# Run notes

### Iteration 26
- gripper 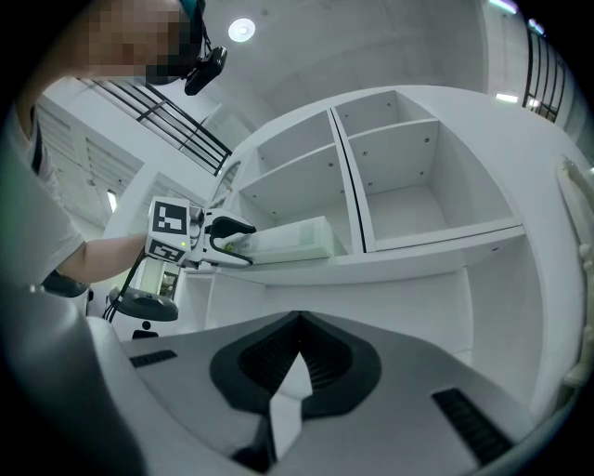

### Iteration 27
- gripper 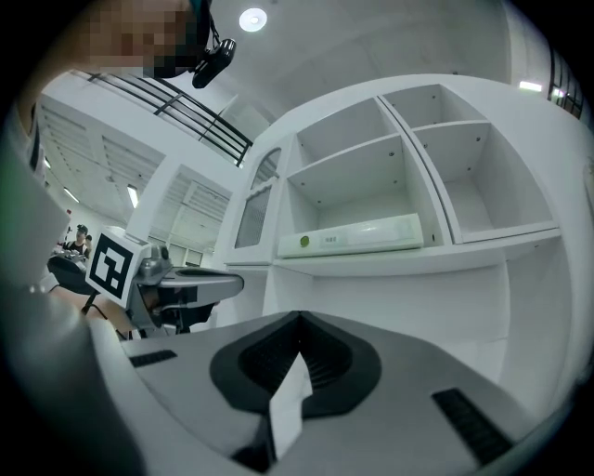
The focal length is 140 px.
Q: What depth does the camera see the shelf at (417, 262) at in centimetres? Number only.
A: 21.7
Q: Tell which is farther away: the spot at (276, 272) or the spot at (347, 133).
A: spot at (347, 133)
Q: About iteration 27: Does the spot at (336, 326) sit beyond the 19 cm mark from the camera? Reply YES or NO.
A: NO.
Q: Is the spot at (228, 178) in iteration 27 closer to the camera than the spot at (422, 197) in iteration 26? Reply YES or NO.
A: NO.
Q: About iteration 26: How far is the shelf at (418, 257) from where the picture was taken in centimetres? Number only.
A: 15.6
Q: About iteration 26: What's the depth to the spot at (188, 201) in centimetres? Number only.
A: 19.7
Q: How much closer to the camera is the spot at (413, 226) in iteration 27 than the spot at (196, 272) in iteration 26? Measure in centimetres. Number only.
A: 25.0
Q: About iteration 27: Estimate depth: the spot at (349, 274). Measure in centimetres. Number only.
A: 40.9
